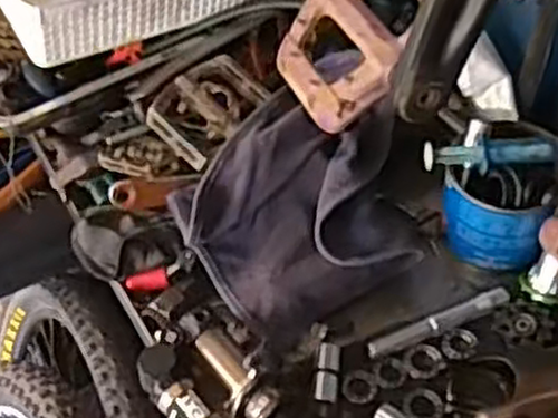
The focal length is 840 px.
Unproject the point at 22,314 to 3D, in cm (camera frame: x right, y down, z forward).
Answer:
(-38.8, 16.0, 125.0)

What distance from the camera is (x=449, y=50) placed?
0.42 meters

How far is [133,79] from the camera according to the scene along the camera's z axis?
82.3 centimetres

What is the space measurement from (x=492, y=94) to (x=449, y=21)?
0.42 meters

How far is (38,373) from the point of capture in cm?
98.7

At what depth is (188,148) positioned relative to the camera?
30.34 inches

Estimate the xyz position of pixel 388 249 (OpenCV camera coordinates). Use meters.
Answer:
(0.094, 0.035, 0.737)

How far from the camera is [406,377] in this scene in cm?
69.7

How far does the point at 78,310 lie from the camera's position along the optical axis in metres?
1.01

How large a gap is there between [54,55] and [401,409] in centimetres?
44.2

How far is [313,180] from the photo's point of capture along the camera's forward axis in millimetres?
756

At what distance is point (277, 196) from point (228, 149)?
0.06 meters

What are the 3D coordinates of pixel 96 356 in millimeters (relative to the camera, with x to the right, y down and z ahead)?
(-211, 170, 957)

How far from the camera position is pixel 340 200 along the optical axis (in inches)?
28.73

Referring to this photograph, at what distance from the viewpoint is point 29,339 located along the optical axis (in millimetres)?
1270

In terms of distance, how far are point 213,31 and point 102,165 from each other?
0.583 feet

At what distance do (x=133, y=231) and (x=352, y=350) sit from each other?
0.23 meters
